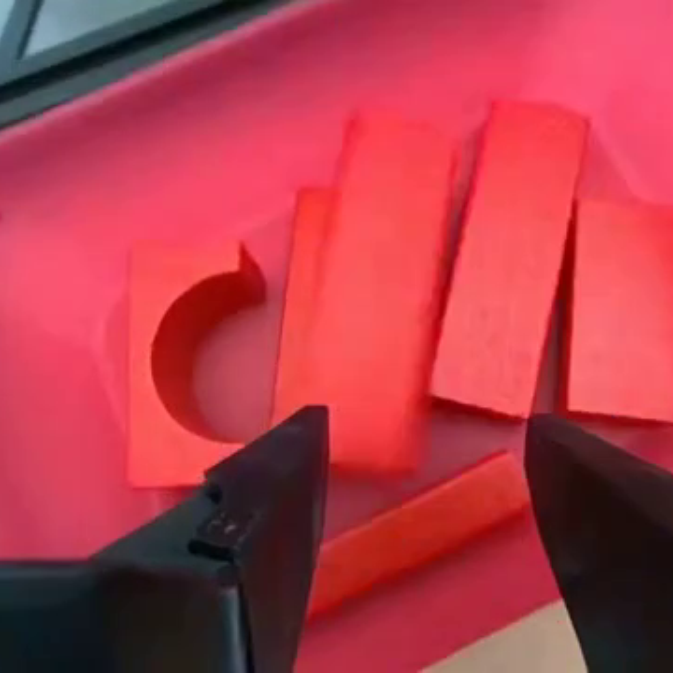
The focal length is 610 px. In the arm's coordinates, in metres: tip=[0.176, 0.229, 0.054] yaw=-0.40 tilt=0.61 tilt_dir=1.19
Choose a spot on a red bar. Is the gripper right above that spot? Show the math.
Red bar: pixel (419, 531)
Where the gripper would land: (424, 460)
Offset right in the image: about -0.001 m
Offset up in the image: about -0.017 m
Image right, in the arm's axes = (cos(yaw), sin(yaw)) = (cos(-0.40), sin(-0.40)) = (0.921, -0.389)
Image up, in the arm's axes = (-sin(yaw), cos(yaw)) = (0.389, 0.921)
Move = offset right * image right + offset up * image up = -0.001 * (0.921, -0.389) + (-0.017) * (0.389, 0.921) = (-0.008, -0.015) m
Goal = tip + move = (0.176, 0.229) + (-0.008, -0.015) = (0.168, 0.214) m
Length of the move = sqrt((-0.008)^2 + (-0.015)^2) = 0.017 m
Lined up (within 0.02 m)? 0.017 < 0.02, so yes
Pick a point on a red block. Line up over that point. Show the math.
Red block: pixel (531, 150)
Where the gripper would land: (424, 460)
Offset right in the image: about 0.026 m
Offset up in the image: about 0.070 m
Image right, in the arm's axes = (cos(yaw), sin(yaw)) = (cos(-0.40), sin(-0.40)) = (0.921, -0.389)
Image up, in the arm's axes = (-sin(yaw), cos(yaw)) = (0.389, 0.921)
Move = offset right * image right + offset up * image up = 0.026 * (0.921, -0.389) + 0.070 * (0.389, 0.921) = (0.051, 0.054) m
Goal = tip + move = (0.176, 0.229) + (0.051, 0.054) = (0.227, 0.283) m
Length of the move = sqrt(0.051^2 + 0.054^2) = 0.074 m
Lined up already (within 0.02 m)? 0.074 >= 0.02, so no
